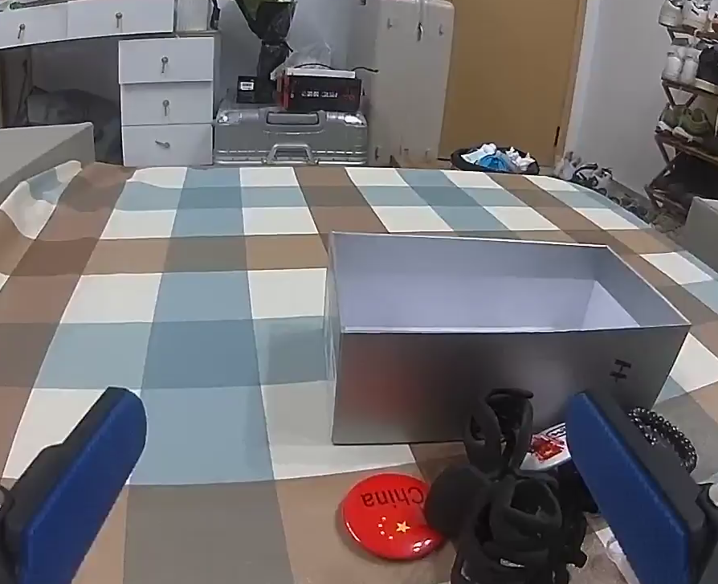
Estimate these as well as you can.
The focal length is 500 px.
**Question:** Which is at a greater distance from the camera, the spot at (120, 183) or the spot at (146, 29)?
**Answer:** Of the spot at (120, 183) and the spot at (146, 29), the camera is farther from the spot at (146, 29).

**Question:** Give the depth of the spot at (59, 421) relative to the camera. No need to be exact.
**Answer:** The depth at the spot at (59, 421) is 0.2 meters.

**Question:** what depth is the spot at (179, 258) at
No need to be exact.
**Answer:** The distance from the camera to the spot at (179, 258) is 0.4 meters.

